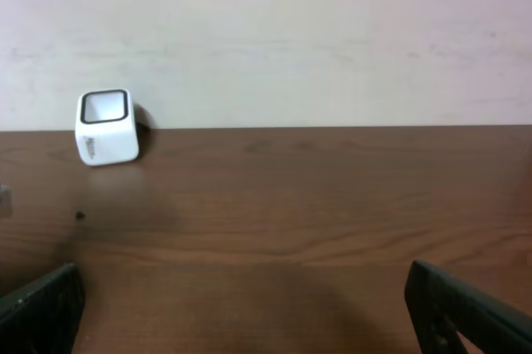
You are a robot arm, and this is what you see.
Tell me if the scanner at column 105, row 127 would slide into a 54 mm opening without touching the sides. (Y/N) N
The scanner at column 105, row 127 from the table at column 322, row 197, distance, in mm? 330 mm
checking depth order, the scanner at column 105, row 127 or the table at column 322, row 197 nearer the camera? the table
